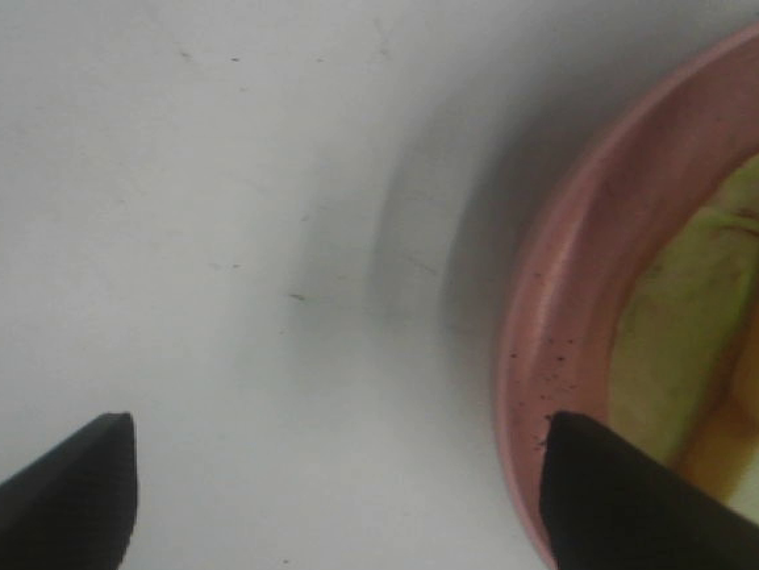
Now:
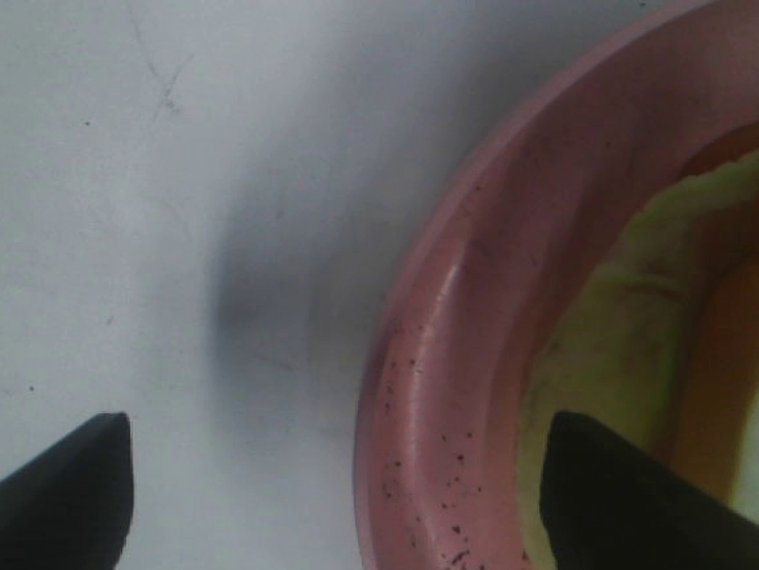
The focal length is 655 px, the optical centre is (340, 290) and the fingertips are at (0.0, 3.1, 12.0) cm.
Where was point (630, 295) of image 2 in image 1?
[723, 233]
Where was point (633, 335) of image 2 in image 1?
[721, 263]
